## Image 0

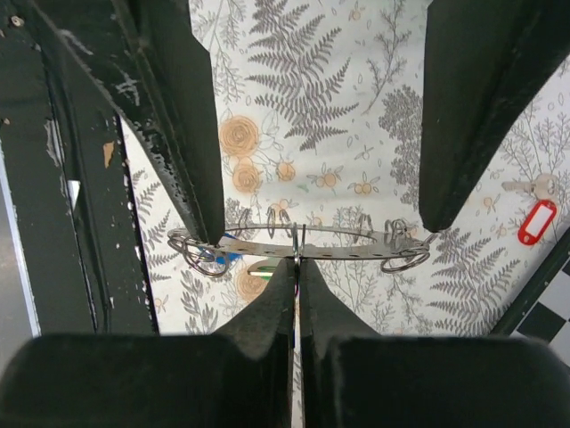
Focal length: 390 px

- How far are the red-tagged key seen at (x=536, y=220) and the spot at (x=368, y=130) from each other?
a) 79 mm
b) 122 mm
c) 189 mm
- c
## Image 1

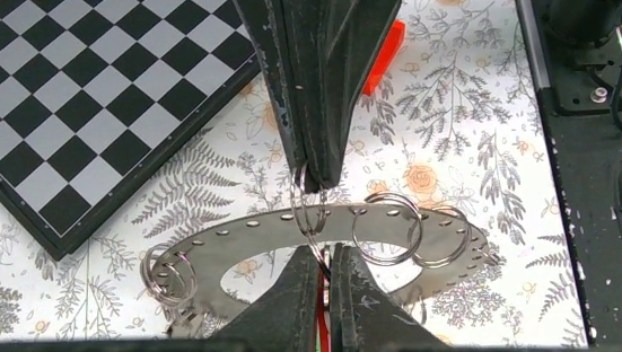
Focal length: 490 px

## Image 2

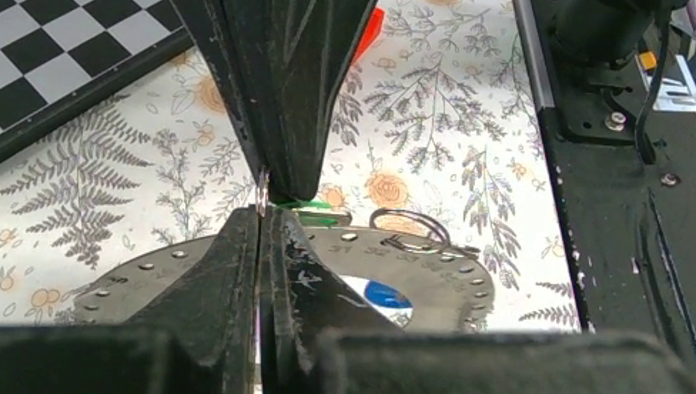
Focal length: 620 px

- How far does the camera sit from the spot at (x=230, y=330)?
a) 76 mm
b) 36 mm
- a
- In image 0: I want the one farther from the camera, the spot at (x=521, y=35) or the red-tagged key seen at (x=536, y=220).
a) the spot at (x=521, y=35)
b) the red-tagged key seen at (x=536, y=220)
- b
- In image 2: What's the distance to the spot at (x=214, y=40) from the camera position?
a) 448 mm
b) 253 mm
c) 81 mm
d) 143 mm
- d
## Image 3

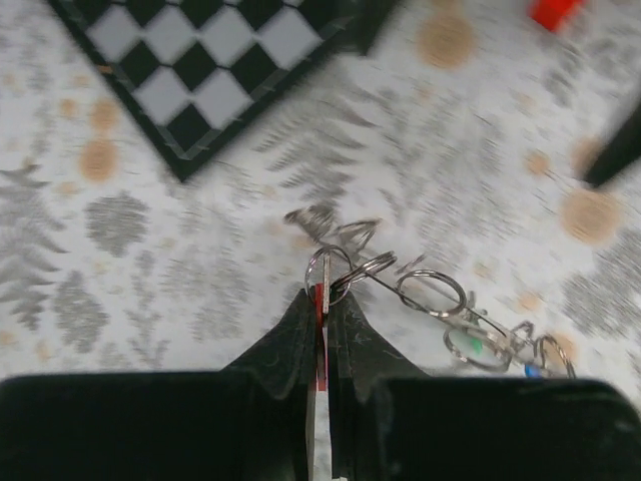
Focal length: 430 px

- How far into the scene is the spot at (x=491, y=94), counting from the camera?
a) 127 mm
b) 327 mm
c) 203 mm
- b
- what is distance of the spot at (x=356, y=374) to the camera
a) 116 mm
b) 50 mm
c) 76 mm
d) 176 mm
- c
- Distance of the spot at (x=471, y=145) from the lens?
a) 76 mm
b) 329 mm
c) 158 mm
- b
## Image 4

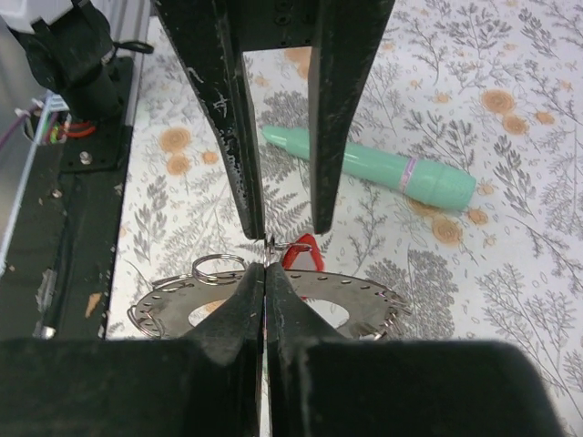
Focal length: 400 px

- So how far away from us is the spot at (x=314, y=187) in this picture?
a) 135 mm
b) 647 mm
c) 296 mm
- a
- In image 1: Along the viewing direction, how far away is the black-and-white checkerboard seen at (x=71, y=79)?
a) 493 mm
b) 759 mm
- a
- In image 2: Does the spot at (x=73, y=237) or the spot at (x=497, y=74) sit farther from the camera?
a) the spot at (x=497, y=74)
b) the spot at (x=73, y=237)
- a
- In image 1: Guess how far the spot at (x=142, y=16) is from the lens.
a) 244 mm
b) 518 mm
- b
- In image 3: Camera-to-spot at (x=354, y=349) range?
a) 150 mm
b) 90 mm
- b
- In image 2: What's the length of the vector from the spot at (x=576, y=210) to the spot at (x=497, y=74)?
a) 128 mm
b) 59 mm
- a
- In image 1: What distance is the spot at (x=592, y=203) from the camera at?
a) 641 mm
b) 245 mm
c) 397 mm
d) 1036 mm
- c
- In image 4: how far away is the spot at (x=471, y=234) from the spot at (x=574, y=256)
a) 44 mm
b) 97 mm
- b
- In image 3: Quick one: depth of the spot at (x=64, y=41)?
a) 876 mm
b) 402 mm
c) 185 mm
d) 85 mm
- b
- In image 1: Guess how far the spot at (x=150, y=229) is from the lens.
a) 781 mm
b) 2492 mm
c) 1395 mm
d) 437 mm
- d
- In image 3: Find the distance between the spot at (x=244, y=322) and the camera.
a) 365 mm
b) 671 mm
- a
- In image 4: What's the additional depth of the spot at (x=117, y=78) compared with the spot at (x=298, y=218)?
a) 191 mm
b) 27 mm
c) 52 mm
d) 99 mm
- d
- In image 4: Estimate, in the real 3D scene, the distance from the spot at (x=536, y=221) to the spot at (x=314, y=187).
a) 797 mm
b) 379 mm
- b
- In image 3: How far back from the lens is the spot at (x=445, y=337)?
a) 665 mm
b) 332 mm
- b
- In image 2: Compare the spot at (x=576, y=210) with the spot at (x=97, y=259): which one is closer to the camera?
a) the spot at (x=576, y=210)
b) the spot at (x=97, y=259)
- b
